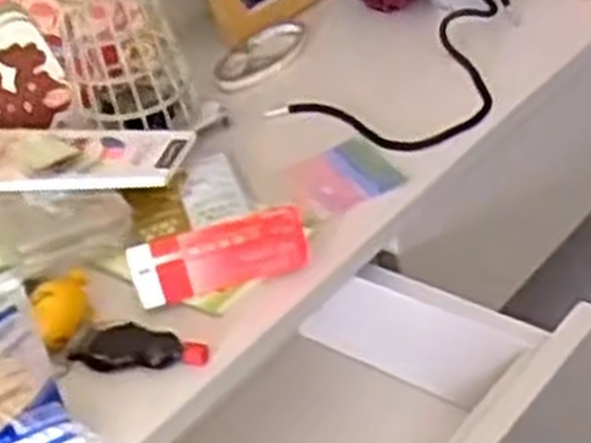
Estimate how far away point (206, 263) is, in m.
0.669
